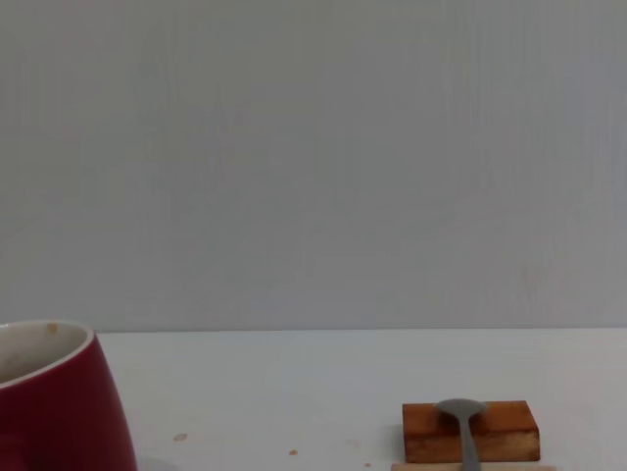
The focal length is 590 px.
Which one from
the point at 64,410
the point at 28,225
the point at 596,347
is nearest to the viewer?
the point at 64,410

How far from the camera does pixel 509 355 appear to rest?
1.270 feet

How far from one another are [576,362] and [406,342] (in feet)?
0.365

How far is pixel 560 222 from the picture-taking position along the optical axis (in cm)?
41.4

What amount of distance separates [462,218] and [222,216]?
7.10 inches

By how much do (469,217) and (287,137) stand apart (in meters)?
0.143

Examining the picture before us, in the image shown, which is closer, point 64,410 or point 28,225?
point 64,410

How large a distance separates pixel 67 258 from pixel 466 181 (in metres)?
0.329

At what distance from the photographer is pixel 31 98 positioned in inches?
18.12

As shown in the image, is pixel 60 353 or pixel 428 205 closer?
pixel 60 353

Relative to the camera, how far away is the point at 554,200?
0.411 meters

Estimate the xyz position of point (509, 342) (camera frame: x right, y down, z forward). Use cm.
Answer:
(12.9, 7.2, 40.7)

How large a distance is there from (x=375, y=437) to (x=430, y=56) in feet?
0.808

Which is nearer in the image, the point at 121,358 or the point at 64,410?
the point at 64,410

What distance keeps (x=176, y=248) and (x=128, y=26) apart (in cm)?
16.8

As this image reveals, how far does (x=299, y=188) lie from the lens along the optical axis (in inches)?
17.31

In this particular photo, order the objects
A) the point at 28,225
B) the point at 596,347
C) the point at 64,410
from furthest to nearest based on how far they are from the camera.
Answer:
the point at 28,225
the point at 596,347
the point at 64,410

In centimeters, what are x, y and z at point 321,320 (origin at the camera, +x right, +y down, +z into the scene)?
(0.1, 6.5, 46.3)

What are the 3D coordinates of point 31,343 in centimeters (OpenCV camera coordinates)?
(-12.1, 4.5, 25.1)

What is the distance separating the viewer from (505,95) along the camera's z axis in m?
0.398

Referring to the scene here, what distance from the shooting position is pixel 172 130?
17.54 inches

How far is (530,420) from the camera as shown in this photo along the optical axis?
0.270m

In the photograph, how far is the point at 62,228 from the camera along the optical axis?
0.491 metres
